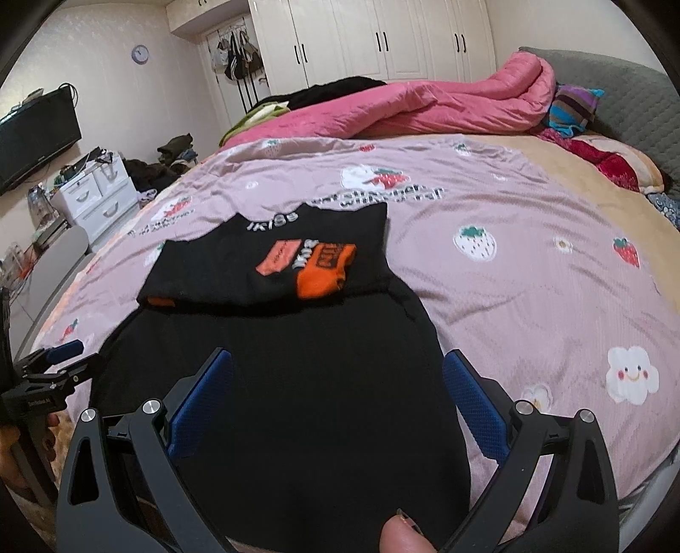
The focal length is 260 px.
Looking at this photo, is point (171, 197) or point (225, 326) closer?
point (225, 326)

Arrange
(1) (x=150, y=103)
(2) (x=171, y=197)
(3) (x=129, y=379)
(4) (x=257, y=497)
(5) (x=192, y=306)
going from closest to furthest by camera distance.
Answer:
(4) (x=257, y=497) < (3) (x=129, y=379) < (5) (x=192, y=306) < (2) (x=171, y=197) < (1) (x=150, y=103)

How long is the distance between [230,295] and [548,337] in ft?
1.10

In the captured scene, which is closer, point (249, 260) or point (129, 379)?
point (129, 379)

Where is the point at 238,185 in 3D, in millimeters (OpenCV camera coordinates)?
(-260, -244, 616)

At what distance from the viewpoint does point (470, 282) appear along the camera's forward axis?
0.26 meters

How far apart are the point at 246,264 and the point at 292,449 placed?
255 mm

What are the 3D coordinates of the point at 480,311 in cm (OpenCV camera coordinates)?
(13.7, 3.0, 22.4)

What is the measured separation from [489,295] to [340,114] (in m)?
0.80

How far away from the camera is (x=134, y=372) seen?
0.719ft

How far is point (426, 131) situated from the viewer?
0.83 m

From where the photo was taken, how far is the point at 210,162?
73.7cm

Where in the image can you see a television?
(33, 136)

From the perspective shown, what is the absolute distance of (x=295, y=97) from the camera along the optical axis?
101.7 centimetres

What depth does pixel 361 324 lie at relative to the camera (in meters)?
0.24

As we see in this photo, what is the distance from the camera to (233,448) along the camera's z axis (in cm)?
16.3

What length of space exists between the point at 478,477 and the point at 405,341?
127 millimetres

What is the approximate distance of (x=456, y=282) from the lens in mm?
263
